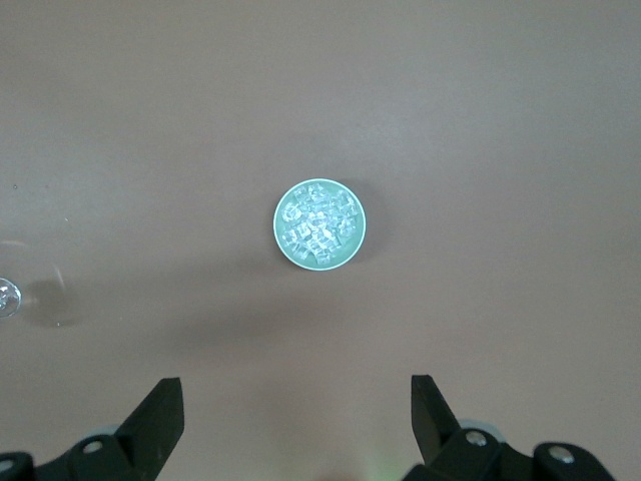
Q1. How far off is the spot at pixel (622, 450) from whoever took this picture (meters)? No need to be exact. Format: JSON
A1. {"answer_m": 0.66}

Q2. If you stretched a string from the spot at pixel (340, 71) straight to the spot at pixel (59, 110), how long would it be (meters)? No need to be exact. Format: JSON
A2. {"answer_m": 0.44}

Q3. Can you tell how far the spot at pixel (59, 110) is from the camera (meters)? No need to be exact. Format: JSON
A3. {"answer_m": 0.60}

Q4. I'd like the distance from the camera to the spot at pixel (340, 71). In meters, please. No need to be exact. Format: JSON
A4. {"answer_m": 0.58}

